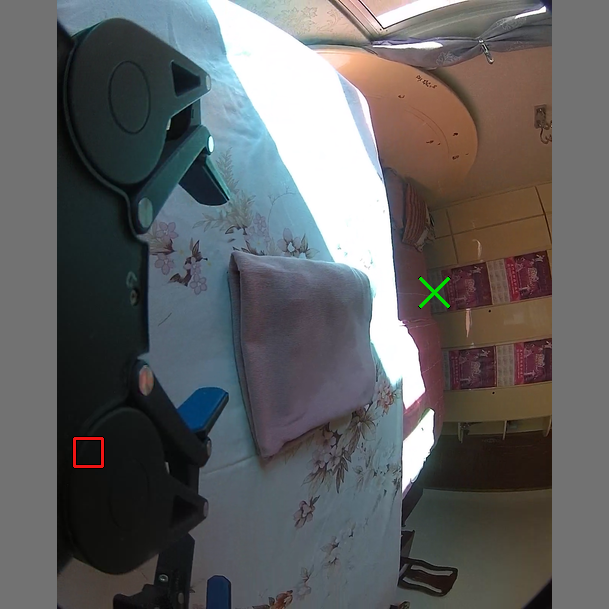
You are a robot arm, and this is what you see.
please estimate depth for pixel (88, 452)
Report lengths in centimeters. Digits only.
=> 3.8
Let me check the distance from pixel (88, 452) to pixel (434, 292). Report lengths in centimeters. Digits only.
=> 277.0
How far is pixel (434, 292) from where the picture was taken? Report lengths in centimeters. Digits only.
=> 244.5
